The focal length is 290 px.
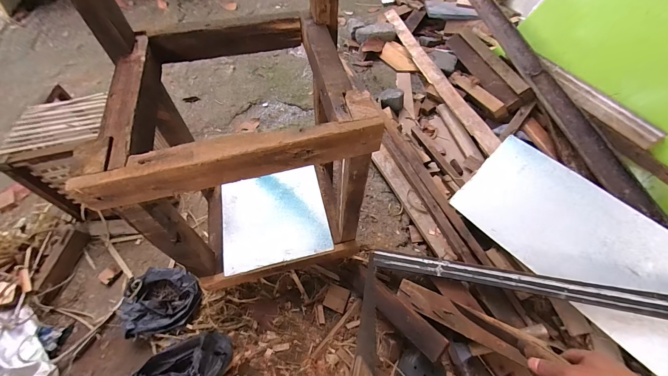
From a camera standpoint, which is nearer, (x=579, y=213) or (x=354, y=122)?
(x=354, y=122)

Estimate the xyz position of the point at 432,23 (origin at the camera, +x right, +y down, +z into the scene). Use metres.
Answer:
(0.477, -0.801, 1.406)

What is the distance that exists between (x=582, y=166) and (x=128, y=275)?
4.406ft

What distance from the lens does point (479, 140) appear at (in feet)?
3.13

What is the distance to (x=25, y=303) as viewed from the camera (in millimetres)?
778

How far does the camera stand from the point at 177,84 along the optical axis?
1337 millimetres

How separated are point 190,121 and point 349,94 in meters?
0.99

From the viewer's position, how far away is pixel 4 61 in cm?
151.3

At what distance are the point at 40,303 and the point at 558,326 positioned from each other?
53.71 inches

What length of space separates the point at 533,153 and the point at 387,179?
0.42 meters

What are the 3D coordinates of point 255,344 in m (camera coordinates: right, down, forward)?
(-0.206, 0.412, 0.760)

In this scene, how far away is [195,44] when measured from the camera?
555mm

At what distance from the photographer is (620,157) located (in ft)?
2.57

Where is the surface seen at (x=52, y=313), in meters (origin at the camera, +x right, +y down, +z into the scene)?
(-0.772, 0.343, 0.791)

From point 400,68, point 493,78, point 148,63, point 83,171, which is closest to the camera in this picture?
point 83,171

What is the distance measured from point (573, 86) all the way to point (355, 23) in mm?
951

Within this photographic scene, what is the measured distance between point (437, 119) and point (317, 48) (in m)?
0.75

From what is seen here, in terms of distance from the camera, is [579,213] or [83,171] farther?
[579,213]

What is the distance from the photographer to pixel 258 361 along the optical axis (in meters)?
0.74

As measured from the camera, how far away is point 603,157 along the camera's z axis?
0.79m

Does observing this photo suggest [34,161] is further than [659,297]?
Yes

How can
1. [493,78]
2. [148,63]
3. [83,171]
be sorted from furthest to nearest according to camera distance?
[493,78], [148,63], [83,171]

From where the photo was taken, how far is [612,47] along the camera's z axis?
89.6cm
